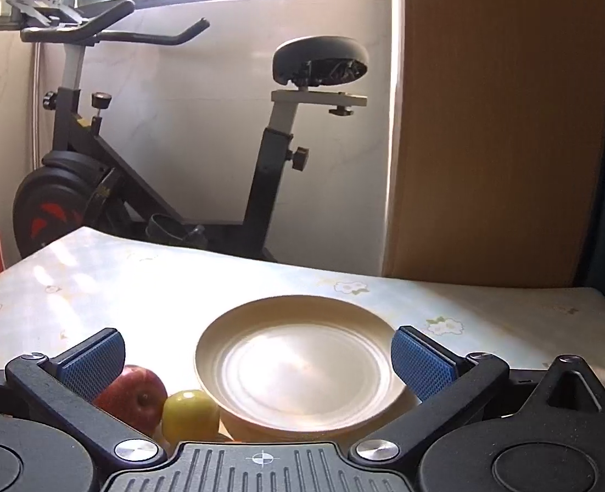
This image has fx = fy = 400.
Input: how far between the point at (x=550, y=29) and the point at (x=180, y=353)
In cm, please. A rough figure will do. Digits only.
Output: 64
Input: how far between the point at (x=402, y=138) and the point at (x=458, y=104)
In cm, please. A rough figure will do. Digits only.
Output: 9
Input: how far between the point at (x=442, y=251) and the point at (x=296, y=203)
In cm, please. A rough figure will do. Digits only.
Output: 69
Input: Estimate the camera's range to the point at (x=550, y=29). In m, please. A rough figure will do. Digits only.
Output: 0.45
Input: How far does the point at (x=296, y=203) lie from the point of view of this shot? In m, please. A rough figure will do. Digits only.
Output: 1.23
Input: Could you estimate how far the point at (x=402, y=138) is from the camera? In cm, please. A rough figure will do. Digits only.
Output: 54
